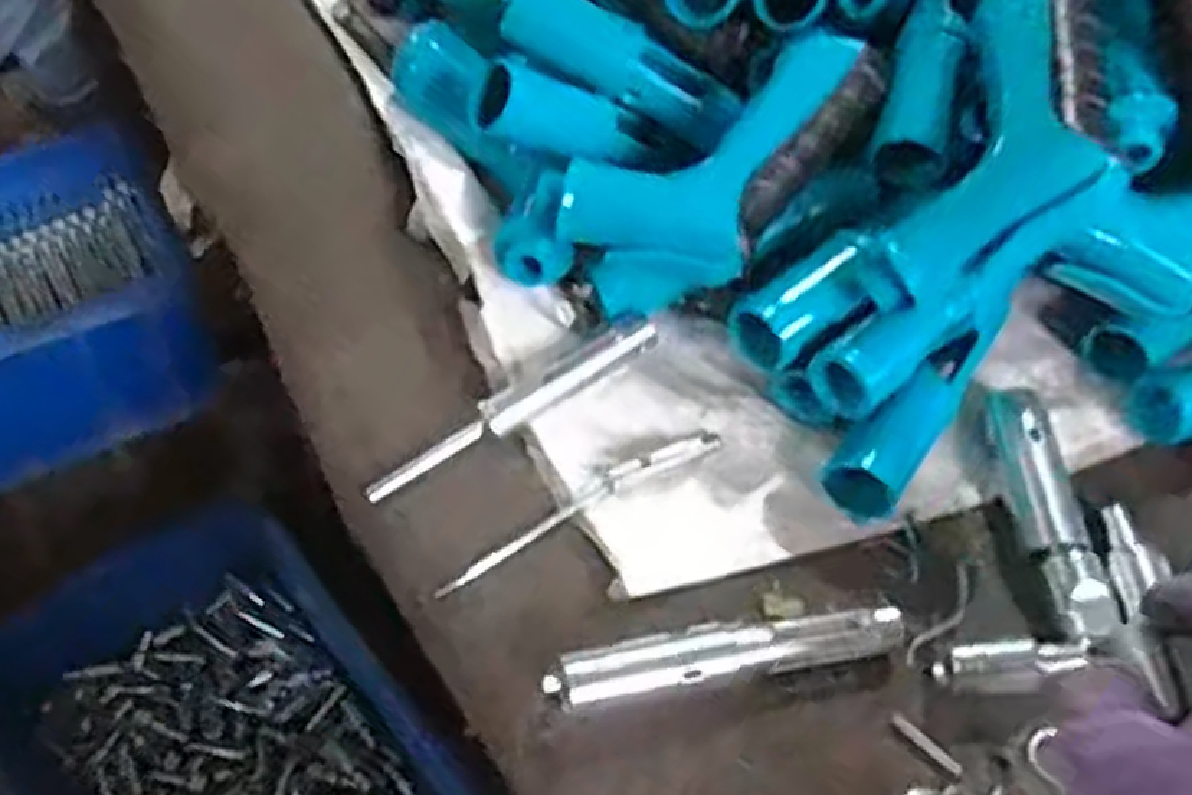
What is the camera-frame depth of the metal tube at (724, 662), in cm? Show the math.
Opposite edges: (540, 685), (906, 624)
Actual size parallel to the image plane ≈ 13.4 cm
Size in pixels = √((906 - 540)² + (685 - 624)²) = 371 px
Focal length ≈ 1090 px
Depth = focal length · actual size / size in pixels = 1090 · 13.4 / 371 = 39.4 cm
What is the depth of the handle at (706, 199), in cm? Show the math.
Opposite edges: (570, 245), (883, 70)
Actual size parallel to the image plane ≈ 14.4 cm
Size in pixels = √((883 - 570)² + (245 - 70)²) = 359 px
Depth = focal length · actual size / size in pixels = 1090 · 14.4 / 359 = 43.7 cm
